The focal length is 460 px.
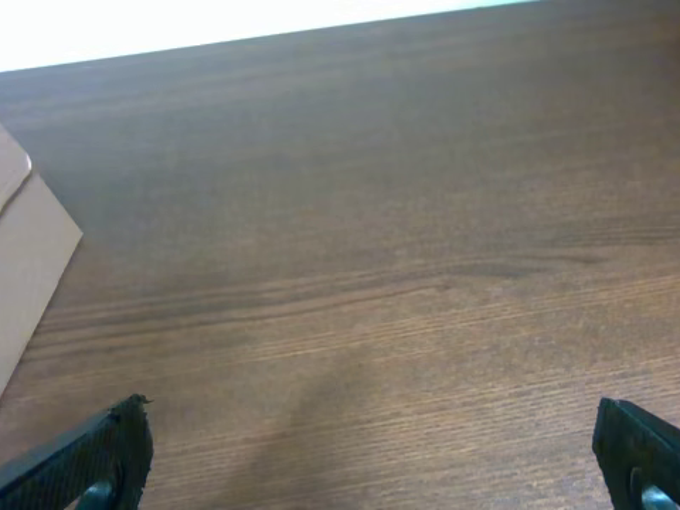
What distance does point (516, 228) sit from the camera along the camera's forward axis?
0.30 m

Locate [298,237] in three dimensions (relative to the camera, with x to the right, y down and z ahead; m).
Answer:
(-0.028, -0.012, 0.318)

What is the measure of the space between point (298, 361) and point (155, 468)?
83 mm

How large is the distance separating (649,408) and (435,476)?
10.9 cm

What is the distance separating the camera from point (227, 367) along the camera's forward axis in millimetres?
256

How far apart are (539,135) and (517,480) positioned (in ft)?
0.90

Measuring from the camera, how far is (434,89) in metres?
0.43

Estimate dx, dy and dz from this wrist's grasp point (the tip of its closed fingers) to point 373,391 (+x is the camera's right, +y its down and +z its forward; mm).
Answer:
(10, 35, 140)

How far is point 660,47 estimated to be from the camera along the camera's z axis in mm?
447

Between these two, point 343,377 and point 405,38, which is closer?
point 343,377

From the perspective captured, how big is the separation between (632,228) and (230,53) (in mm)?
460

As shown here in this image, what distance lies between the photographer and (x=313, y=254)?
306mm

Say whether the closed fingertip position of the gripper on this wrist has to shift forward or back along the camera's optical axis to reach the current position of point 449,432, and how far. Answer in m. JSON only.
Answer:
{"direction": "forward", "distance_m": 0.121}

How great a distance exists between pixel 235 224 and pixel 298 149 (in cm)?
9.6

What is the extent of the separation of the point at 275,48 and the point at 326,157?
0.23 metres

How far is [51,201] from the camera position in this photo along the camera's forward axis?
315 mm

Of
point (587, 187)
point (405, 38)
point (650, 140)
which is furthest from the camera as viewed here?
point (405, 38)

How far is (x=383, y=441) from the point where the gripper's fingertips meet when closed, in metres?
0.13

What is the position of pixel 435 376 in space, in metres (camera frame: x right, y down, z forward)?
(0.050, 0.063, 0.236)

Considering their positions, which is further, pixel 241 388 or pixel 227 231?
pixel 227 231

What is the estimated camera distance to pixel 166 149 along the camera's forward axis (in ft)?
1.35

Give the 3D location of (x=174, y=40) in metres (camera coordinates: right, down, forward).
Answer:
(-0.196, -0.256, 0.561)

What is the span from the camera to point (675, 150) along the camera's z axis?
1.096 feet

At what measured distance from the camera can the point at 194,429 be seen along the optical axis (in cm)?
23.3

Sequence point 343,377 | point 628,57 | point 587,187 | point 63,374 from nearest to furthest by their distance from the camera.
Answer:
1. point 343,377
2. point 63,374
3. point 587,187
4. point 628,57

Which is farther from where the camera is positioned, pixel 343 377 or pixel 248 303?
pixel 248 303

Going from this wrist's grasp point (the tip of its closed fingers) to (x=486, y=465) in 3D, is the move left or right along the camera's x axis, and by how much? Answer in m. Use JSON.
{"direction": "right", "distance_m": 0.059}
